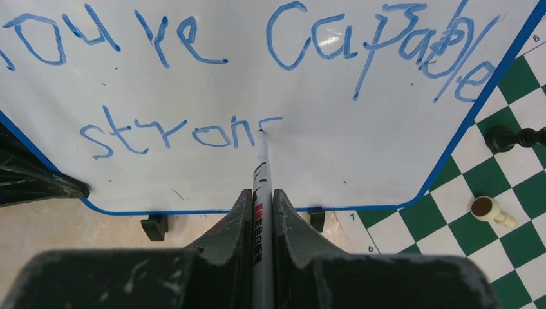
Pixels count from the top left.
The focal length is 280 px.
distance camera to the point at (81, 38): 5.3 inches
the point at (306, 232) camera distance: 3.4 inches
the point at (293, 17) observed depth: 5.1 inches
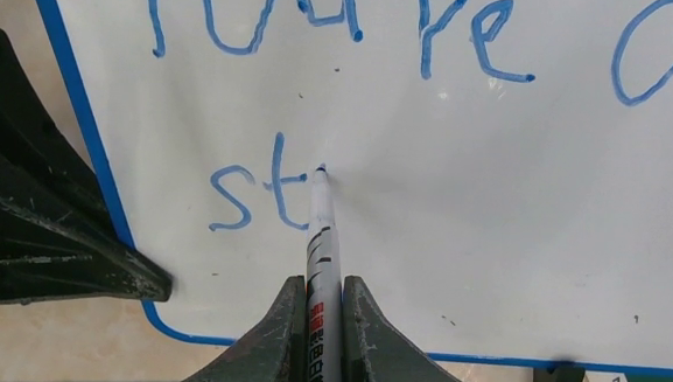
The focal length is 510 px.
distance camera to the point at (208, 280): 8.8 inches
the point at (584, 20) camera distance: 5.7 inches
the point at (54, 20) observed depth: 6.0 inches
